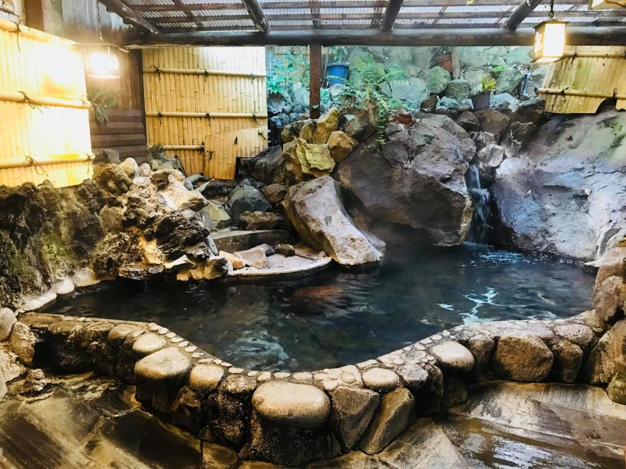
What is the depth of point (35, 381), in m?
3.180
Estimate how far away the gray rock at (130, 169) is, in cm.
616.8
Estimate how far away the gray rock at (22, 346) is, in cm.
343.2
